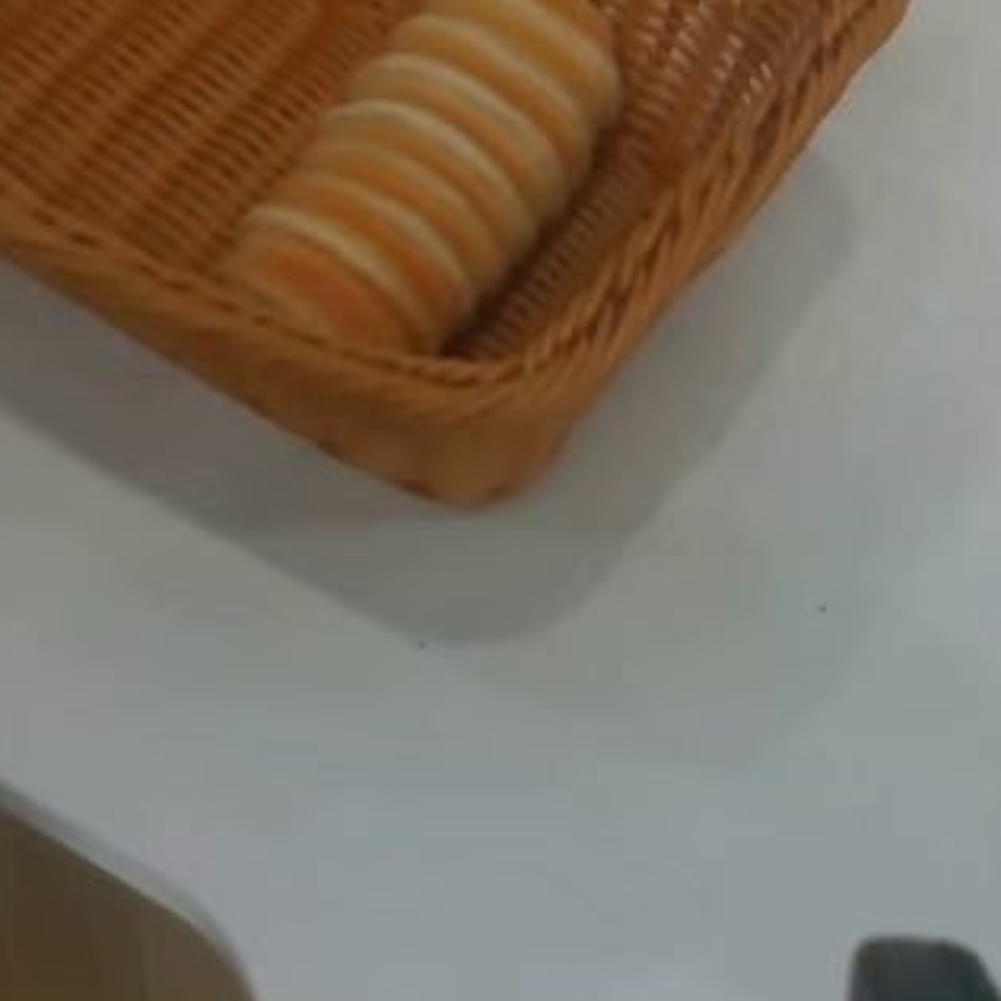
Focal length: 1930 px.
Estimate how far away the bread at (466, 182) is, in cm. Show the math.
Physical span ≈ 6.1 cm
Endpoints: (348, 90), (536, 236)
Span in pixels = √((536 − 348)² + (236 − 90)²) = 238 px
Depth = focal length × physical span ÷ span in pixels = 1930 × 6.1 ÷ 238 = 49.5 cm
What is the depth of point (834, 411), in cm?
51.9
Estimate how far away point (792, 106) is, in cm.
45.2
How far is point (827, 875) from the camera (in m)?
0.451
